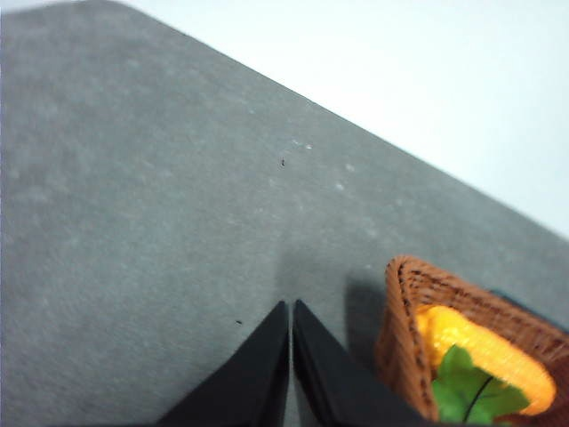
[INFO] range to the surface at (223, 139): 459 mm.
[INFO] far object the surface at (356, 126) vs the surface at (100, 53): The surface at (356, 126).
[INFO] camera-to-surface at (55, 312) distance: 217 mm.
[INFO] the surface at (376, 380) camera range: 82 mm.
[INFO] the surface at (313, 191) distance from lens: 465 mm.
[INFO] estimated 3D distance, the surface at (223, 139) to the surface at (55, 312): 282 mm.
